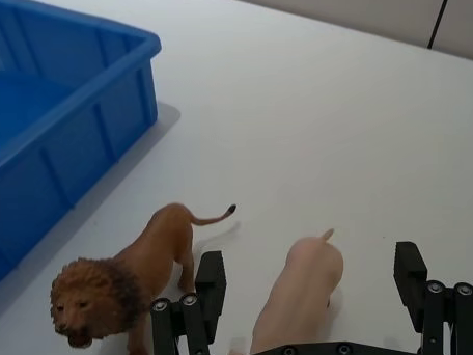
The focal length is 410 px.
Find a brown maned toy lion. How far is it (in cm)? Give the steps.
Pixel: (134, 273)
Endpoints: (80, 347), (182, 205)
Apparent span = sqrt((182 - 80)^2 + (347 - 205)^2) = 175 px
True span ≈ 7.9 cm
Depth = focal length * true span / apparent span = 410 * 7.9 / 175 = 18.5 cm
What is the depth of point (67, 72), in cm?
33.9
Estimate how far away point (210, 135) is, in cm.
32.9
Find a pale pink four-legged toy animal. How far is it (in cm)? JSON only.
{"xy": [300, 295], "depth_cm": 18.4}
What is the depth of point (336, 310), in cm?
23.1
